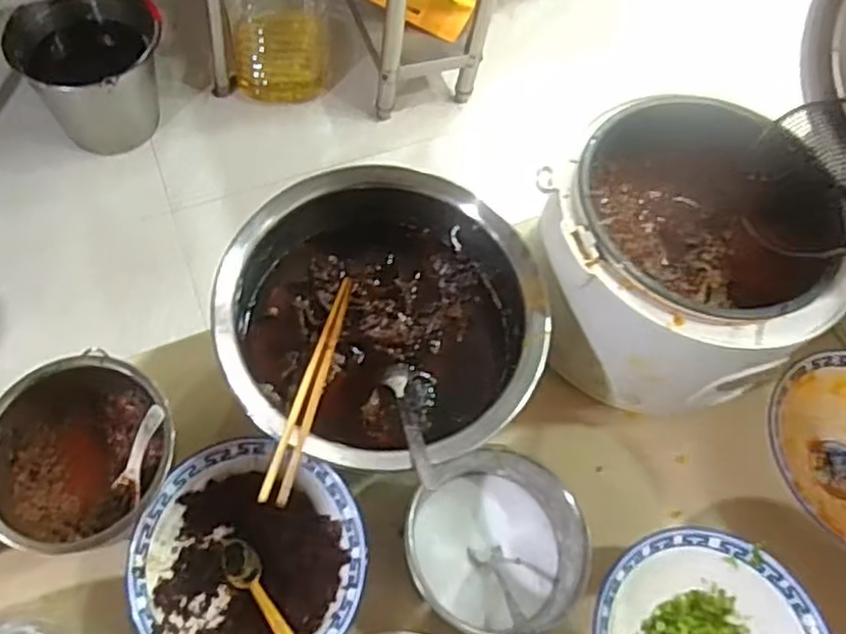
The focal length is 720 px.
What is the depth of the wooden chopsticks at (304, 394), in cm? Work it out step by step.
Edges: (344, 277), (268, 502)
Physical size: about 20.4 cm
Size in pixels = sqrt((344 - 268)^2 + (502 - 277)^2) = 237 px
Depth = focal length * physical size / size in pixels = 720 * 20.4 / 237 = 62.0 cm
